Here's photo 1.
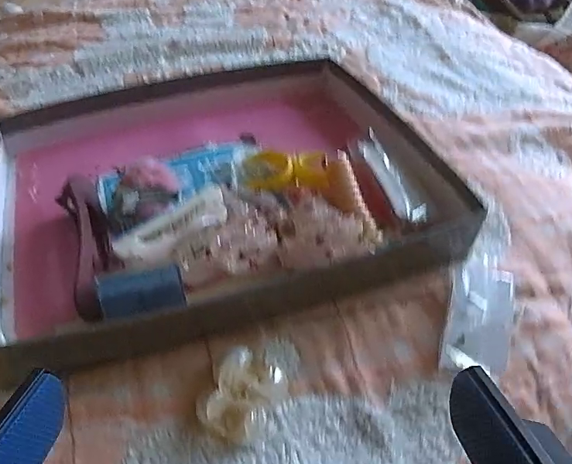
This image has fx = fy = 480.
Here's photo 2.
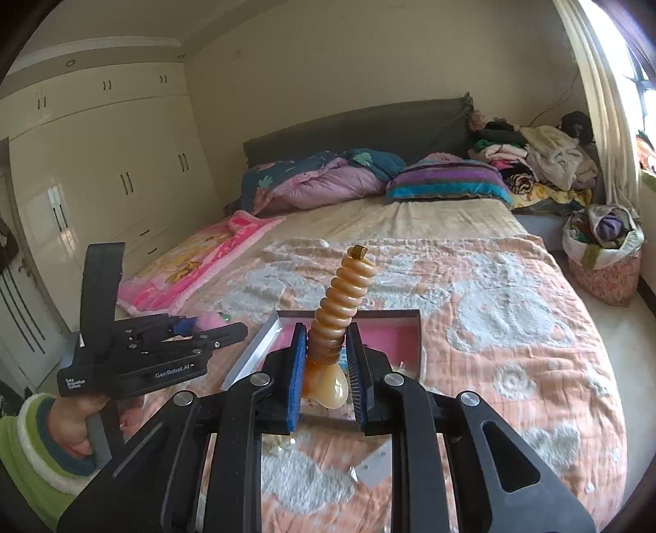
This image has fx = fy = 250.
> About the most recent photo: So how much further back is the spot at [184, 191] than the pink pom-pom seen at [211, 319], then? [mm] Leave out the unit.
2184
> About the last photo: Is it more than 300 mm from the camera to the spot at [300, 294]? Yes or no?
yes
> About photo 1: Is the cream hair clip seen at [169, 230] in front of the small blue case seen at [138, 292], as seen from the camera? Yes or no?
no
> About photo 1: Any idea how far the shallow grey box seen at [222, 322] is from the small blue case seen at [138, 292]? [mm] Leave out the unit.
45
